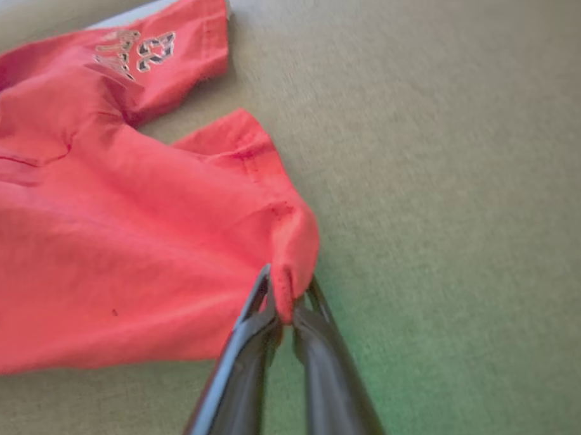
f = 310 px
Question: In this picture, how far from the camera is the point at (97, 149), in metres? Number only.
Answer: 0.176

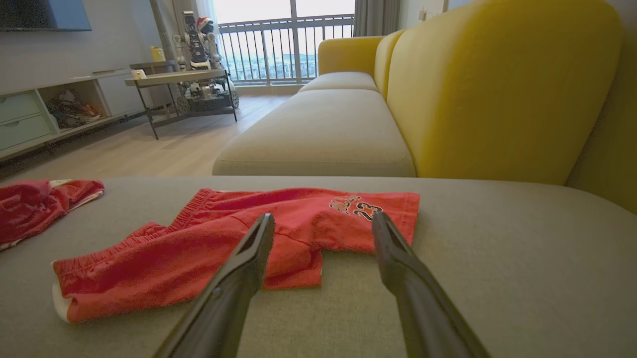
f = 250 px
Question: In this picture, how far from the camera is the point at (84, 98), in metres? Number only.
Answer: 2.088

